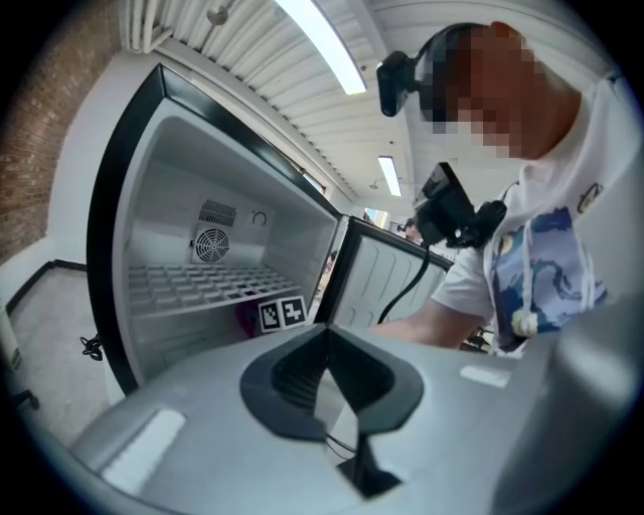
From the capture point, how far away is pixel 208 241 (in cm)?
28.8

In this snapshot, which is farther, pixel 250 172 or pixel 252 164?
pixel 250 172

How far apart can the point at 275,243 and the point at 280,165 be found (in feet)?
1.008

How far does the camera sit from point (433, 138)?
1.373 meters

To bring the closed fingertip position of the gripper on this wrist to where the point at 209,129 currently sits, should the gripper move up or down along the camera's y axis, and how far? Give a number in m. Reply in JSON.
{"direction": "up", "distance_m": 0.152}

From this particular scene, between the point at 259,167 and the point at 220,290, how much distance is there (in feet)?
0.656

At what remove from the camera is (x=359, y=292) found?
38.8 cm

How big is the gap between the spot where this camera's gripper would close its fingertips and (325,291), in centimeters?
25.9

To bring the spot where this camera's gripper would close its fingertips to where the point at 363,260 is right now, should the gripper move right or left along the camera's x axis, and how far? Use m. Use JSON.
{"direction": "right", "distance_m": 0.093}

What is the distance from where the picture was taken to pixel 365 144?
2.076 m

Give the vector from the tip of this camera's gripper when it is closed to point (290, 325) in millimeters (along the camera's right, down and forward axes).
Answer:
(-74, 90, 170)

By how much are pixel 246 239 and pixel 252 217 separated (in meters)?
0.062

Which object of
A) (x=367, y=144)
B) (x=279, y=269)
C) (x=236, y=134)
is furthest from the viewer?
(x=367, y=144)

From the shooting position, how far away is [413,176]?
2.104 m

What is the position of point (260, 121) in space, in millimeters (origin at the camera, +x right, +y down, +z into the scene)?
(-978, -2030, 1791)

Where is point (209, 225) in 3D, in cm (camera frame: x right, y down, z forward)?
(-24.9, -6.0, 28.4)

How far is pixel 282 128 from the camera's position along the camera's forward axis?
2008 mm

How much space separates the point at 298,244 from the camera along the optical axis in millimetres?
409

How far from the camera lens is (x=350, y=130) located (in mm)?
1860

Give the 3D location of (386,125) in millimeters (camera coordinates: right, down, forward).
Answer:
(808, -1644, 1521)

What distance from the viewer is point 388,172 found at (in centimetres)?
205.1

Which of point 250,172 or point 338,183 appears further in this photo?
point 338,183

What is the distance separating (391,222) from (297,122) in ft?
10.117

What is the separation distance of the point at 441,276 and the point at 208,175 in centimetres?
65.4

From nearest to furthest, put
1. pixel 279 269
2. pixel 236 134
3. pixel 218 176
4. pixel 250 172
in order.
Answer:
pixel 236 134
pixel 250 172
pixel 218 176
pixel 279 269

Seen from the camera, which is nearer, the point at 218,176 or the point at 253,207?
the point at 218,176

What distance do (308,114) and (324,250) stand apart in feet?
8.058
